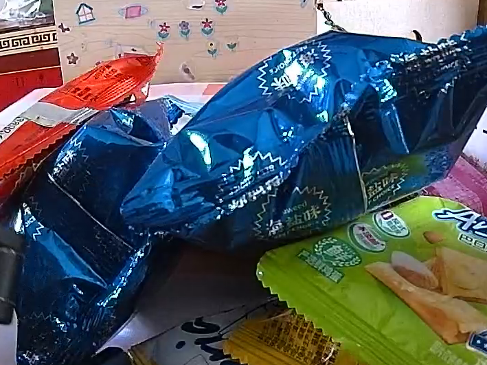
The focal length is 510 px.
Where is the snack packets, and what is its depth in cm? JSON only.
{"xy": [311, 153], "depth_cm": 9.6}
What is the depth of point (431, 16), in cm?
33.6
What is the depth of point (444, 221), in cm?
12.8
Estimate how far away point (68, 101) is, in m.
0.159
